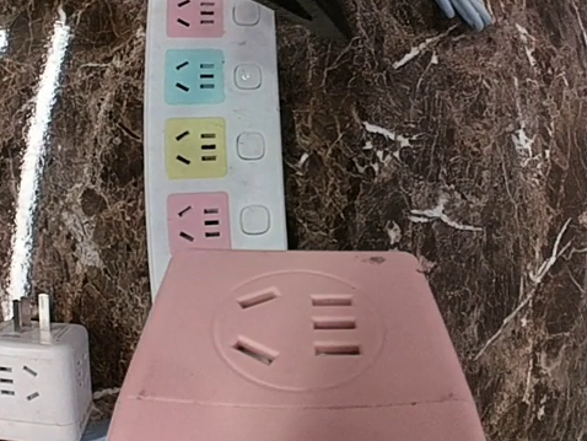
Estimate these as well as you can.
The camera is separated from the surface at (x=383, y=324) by 3.0 in.
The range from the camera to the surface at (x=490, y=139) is 12.6 in.
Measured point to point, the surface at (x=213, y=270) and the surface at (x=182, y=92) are 6.5 in apart.
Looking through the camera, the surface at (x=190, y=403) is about 2.4 in away.
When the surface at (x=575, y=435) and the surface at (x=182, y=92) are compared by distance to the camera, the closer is the surface at (x=182, y=92).
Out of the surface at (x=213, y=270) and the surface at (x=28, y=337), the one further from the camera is the surface at (x=28, y=337).
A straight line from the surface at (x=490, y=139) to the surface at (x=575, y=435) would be 13.7 in long.
